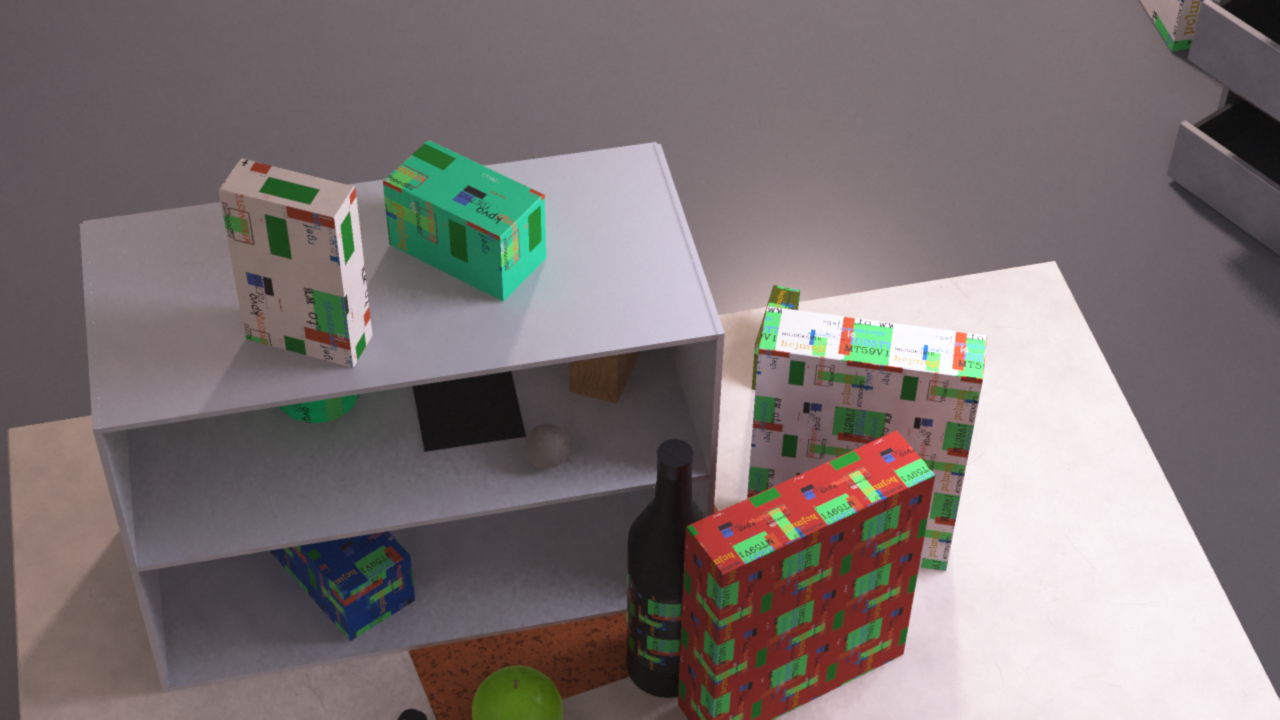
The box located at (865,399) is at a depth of one hundred ninety centimetres.
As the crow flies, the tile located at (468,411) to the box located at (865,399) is thirty-six centimetres.
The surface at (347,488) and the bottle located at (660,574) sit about twenty-nine centimetres from each other.
